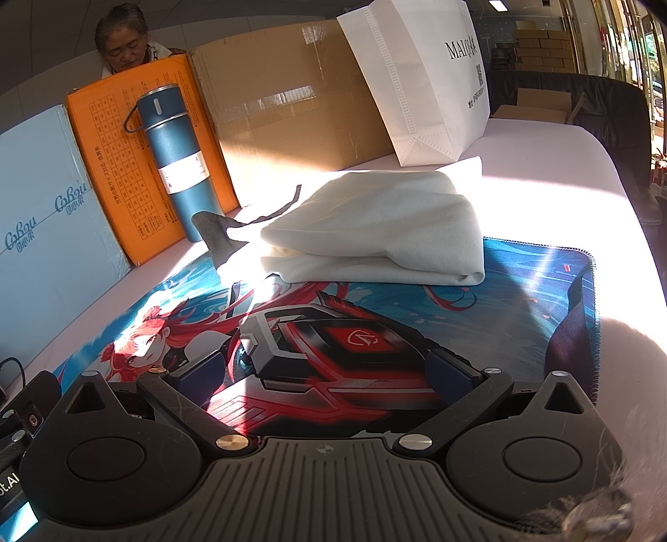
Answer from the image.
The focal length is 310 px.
**Say whether the surface at (271, 256) sits closer to the lens than the surface at (249, 184) does.
1: No
2: Yes**
2

**In three-dimensional space, how far apart are the surface at (459, 293) and the surface at (249, 184)?
1: 58.8 cm
2: 37.6 cm**
2

**is the surface at (459, 293) nearer to camera compared to the surface at (391, 88)
1: No
2: Yes**
2

**What is the depth value of the surface at (403, 370)?
1: 3.3 cm
2: 7.2 cm
3: 34.2 cm
4: 15.7 cm**
4

**Compute the depth of the surface at (421, 76) in camera coordinates.
1: 33.1 cm
2: 46.5 cm**
1

**Judge whether the surface at (124, 326) lies more than 11 cm away from the camera.
1: No
2: Yes**
2

**Estimate the distance that separates the surface at (421, 76) and the surface at (391, 88).
1: 5.3 cm
2: 3.3 cm**
1

**How far are the surface at (271, 256) and the surface at (124, 326) from each other?
1: 17.5 cm
2: 32.4 cm**
1

